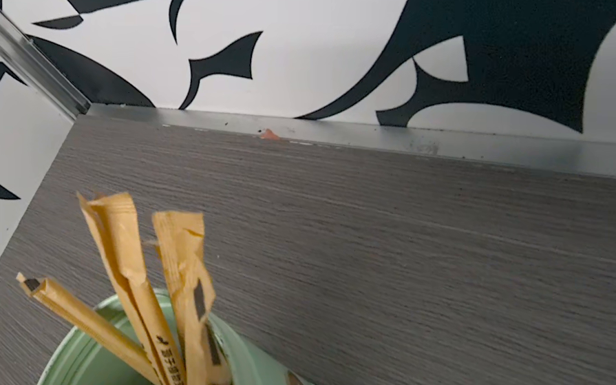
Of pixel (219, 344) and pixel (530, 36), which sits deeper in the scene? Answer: pixel (530, 36)
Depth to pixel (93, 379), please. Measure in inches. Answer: 7.9
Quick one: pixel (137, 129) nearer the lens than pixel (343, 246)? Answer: no
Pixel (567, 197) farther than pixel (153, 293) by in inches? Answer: 6.8
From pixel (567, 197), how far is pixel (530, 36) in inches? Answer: 3.5
